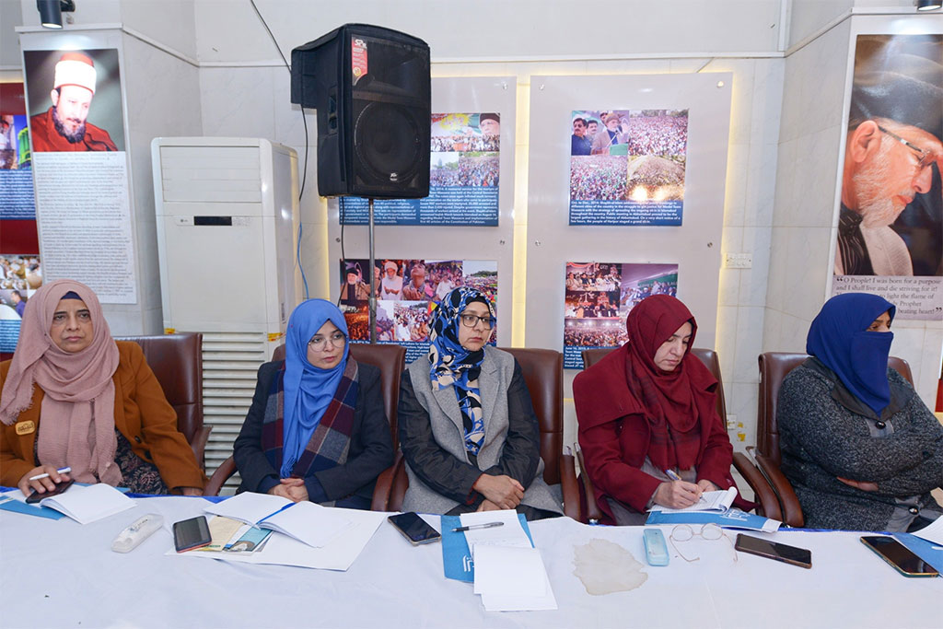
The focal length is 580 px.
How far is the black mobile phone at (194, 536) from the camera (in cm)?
133.8
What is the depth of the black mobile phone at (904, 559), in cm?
126.1
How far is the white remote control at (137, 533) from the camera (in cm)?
134.1
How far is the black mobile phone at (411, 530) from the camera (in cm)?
137.8
